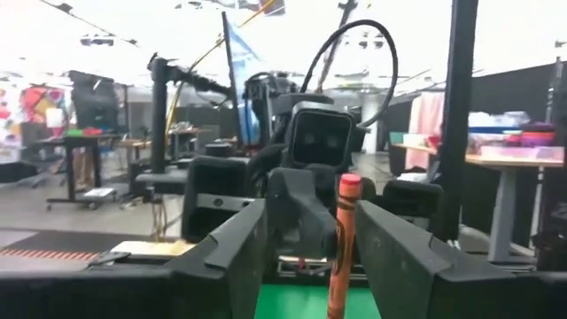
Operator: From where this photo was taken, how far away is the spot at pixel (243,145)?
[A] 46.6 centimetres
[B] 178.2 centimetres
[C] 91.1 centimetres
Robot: C
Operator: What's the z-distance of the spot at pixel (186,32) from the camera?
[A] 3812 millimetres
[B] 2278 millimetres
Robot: A
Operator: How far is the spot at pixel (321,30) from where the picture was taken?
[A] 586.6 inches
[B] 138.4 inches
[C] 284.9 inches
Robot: B
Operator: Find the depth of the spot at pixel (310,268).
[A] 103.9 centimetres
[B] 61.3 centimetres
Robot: B
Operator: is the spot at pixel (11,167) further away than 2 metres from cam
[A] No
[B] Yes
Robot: B
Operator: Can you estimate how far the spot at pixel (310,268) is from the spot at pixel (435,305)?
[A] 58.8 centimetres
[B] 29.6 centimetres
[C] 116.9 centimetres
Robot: A
